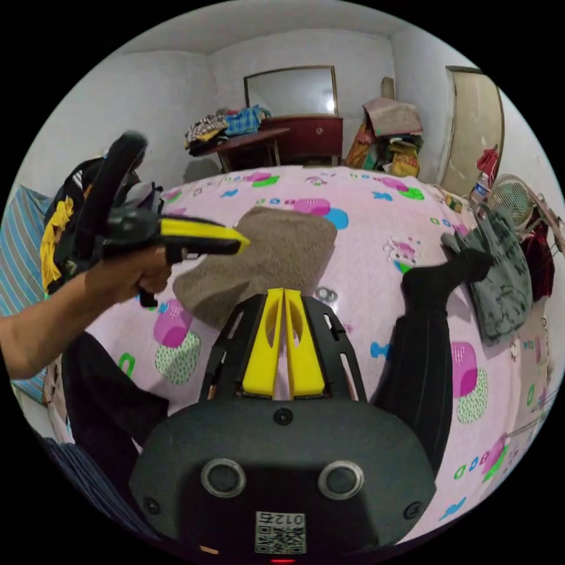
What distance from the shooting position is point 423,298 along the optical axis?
0.808 feet

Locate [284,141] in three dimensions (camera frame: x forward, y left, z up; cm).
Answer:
(219.2, -2.4, 252.8)

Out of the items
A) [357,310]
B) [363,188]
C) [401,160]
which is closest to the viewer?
[357,310]

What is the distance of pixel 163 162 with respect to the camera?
5.181ft

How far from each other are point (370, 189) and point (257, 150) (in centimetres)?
241.9

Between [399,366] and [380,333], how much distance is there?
82 mm

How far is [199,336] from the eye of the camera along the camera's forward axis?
13.06 inches

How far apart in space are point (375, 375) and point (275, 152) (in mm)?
2286

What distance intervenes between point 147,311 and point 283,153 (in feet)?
10.593

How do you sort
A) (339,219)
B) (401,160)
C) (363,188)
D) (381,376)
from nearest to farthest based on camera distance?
(381,376) → (339,219) → (363,188) → (401,160)

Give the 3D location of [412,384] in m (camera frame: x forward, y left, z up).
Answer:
(0.170, -0.186, -0.138)

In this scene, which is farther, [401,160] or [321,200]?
[401,160]

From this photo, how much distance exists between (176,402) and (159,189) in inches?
60.70

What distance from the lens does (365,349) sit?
27.3cm

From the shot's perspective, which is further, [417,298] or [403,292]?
[403,292]

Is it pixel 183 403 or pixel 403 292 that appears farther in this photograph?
pixel 403 292

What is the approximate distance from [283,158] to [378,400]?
140.11 inches

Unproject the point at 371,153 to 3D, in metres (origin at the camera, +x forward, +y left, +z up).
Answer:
(2.018, -1.501, 2.299)

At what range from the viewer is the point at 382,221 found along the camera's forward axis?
0.449 meters

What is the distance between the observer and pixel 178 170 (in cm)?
187.1

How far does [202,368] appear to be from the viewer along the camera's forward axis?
292 mm

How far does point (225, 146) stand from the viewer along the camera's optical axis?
4.337ft

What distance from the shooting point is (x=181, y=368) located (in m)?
0.296
